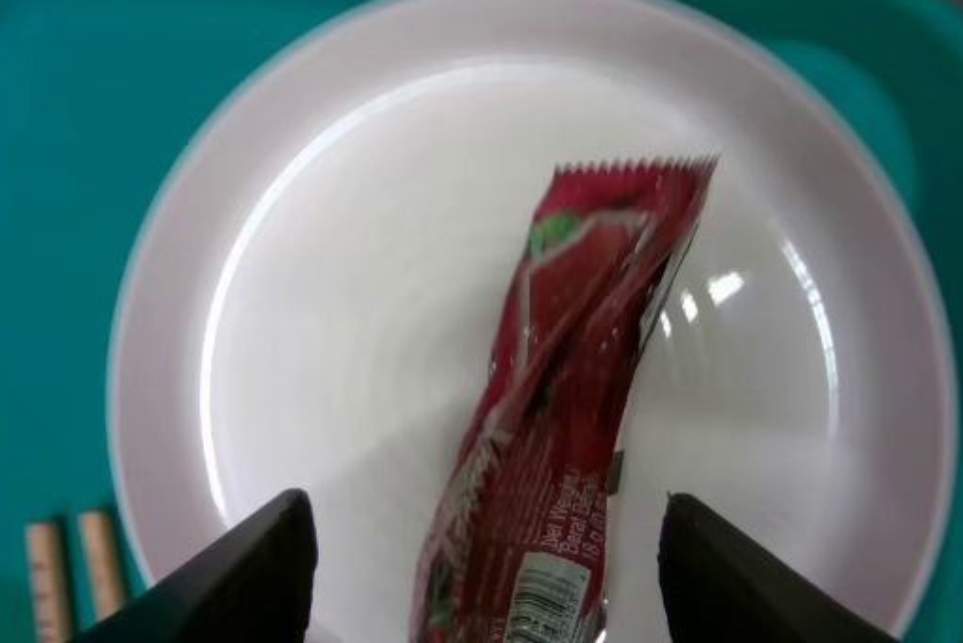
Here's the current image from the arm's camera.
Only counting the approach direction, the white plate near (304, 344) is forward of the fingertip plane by 6.6 cm.
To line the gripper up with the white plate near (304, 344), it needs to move 4.6 cm to the left.
